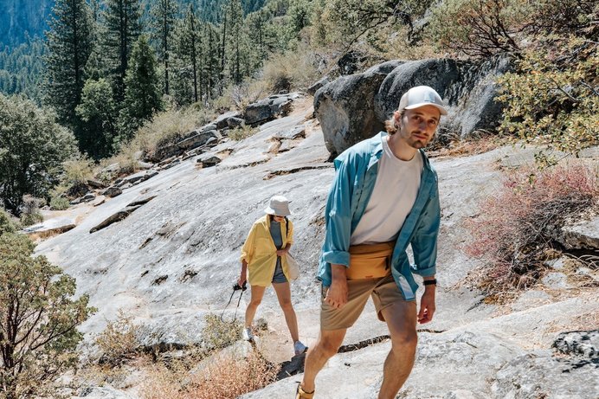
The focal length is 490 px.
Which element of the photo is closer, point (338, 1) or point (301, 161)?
point (301, 161)

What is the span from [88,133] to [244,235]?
36.4 metres

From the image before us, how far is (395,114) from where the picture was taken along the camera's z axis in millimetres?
2607

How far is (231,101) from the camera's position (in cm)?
2550

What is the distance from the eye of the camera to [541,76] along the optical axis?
12.3 ft

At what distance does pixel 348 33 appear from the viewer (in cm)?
1666

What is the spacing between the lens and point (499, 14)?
866cm

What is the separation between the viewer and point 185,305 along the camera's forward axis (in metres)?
6.86

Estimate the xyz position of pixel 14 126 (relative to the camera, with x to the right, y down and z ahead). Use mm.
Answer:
(-15694, -4001, 26750)

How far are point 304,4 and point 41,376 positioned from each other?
42.7 m

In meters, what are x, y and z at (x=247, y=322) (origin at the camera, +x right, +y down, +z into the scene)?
(-0.54, 1.27, 5.02)

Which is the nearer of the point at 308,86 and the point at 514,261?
the point at 514,261

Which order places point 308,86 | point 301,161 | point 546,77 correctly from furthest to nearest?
point 308,86
point 301,161
point 546,77

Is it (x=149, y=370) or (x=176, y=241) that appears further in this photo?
(x=176, y=241)

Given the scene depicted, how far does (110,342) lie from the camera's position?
5.96 metres

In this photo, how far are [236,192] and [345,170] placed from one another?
7357 millimetres

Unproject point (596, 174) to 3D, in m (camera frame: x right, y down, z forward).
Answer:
(3.03, -0.26, 4.95)

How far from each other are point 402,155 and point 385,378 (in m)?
1.21

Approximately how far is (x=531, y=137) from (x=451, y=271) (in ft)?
6.38

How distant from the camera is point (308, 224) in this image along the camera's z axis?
701 cm

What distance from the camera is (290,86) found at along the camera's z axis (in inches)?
920

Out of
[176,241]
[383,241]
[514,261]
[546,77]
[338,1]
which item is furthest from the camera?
[338,1]

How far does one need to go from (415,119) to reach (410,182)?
34 centimetres
